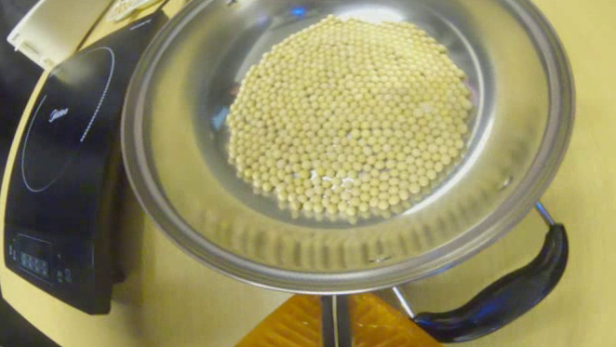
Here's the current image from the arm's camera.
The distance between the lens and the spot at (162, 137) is 19 cm.
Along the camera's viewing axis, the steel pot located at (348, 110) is 20 cm out.
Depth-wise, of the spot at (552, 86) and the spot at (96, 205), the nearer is the spot at (552, 86).
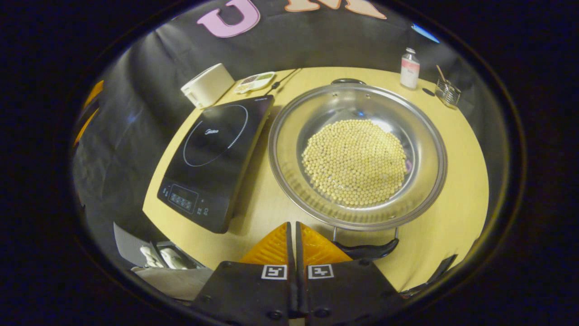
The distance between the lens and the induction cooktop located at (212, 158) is 24 cm.
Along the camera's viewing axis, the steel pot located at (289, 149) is 24 cm out.
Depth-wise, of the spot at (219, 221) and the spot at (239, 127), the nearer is the spot at (219, 221).
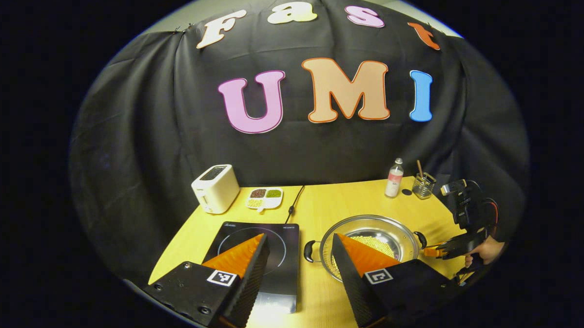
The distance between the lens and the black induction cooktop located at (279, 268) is 29 cm.
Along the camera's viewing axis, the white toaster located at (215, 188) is 55 cm out.
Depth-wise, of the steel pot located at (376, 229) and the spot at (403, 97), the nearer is the steel pot located at (376, 229).
